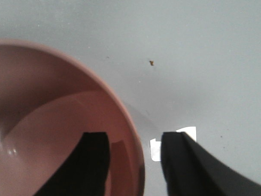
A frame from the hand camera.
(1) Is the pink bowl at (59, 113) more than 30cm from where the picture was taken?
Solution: No.
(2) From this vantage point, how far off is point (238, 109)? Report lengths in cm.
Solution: 17.3
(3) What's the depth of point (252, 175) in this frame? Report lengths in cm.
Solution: 17.9
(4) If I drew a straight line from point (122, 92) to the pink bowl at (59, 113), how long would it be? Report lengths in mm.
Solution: 50
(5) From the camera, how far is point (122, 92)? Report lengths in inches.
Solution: 6.7
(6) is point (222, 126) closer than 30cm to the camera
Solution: Yes.
